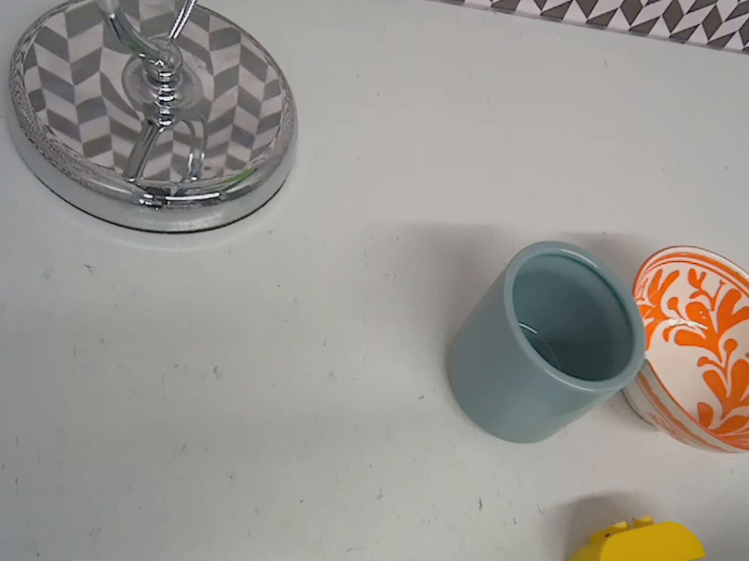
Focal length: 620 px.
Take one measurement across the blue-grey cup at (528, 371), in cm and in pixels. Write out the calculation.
Actual span ≈ 9.8 cm
Endpoints: (482, 428), (612, 270)
Span in pixels = √((612 - 482)² + (428 - 270)²) = 205 px
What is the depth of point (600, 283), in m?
0.31
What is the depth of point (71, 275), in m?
0.29
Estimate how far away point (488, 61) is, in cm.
47.5
